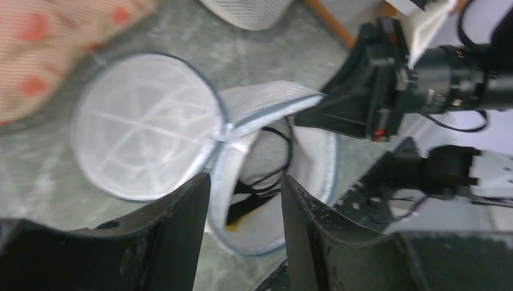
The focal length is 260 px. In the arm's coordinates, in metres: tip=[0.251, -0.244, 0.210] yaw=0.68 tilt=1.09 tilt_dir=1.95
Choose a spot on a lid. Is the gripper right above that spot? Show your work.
Lid: at (150, 116)
Going straight down, the gripper lands at: (169, 177)
Offset right in the picture ≈ -0.032 m
Offset up in the picture ≈ 0.065 m
Picture right, in the arm's axes = (cos(yaw), sin(yaw)) = (cos(0.68), sin(0.68)) = (0.778, 0.629)
Picture up, in the arm's axes = (-sin(yaw), cos(yaw)) = (-0.629, 0.778)
Move = offset right * picture right + offset up * picture up = -0.032 * (0.778, 0.629) + 0.065 * (-0.629, 0.778) = (-0.066, 0.030) m
New position = tip + move = (0.251, -0.244) + (-0.066, 0.030) = (0.185, -0.214) m
Distance to move = sqrt((-0.066)^2 + 0.030^2) = 0.072 m
Lined up (within 0.02 m)? 0.072 >= 0.02, so no
